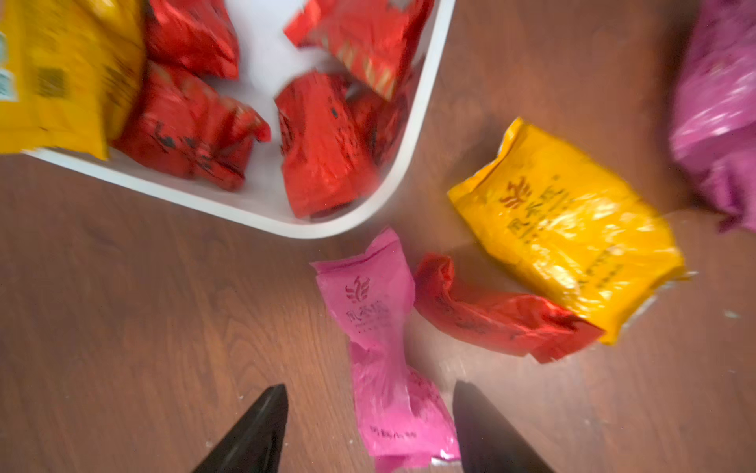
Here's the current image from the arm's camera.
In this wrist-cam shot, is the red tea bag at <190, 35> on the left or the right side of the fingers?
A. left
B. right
A
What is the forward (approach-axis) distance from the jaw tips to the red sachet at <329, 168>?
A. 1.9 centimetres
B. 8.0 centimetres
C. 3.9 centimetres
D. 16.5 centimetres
B
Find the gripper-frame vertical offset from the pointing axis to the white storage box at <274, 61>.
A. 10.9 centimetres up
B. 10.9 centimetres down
A
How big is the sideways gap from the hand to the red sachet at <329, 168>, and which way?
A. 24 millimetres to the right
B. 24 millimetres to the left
B
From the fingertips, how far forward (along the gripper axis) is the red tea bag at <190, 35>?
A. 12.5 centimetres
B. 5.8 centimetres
A
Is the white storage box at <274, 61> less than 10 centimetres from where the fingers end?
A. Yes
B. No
B
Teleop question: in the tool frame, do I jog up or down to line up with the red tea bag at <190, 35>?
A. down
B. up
B
